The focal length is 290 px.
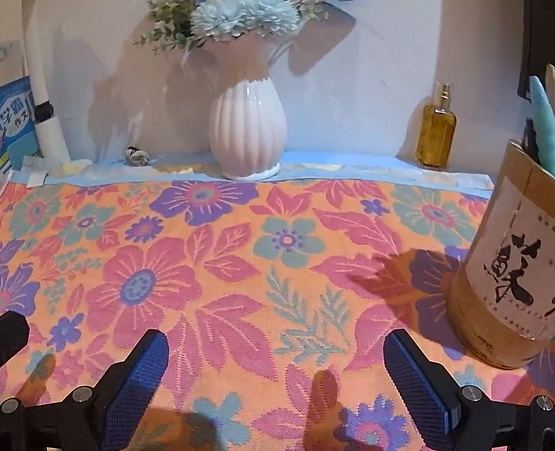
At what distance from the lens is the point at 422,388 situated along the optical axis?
2.79 inches

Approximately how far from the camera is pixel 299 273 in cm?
21.0

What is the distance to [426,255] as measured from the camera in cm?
22.3

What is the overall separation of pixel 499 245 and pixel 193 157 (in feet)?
1.317

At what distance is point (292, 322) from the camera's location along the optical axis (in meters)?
0.175

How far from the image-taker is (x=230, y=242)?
0.241m

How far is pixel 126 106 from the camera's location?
400mm

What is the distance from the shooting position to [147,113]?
40.8 cm

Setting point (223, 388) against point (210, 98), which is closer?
point (223, 388)

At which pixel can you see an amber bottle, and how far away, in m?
[438, 131], 0.365 m

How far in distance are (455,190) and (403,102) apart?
6.14 inches

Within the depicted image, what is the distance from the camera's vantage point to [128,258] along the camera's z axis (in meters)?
0.225

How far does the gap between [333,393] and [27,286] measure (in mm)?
272

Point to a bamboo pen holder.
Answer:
(530,268)

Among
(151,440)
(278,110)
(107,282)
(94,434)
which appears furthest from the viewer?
(278,110)

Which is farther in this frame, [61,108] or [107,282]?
[61,108]

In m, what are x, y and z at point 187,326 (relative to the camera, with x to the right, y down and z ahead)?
(-0.058, 0.064, 0.170)

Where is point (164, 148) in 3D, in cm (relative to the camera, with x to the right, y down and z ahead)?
(-18.5, -13.1, 44.3)

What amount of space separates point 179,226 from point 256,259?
0.284 feet
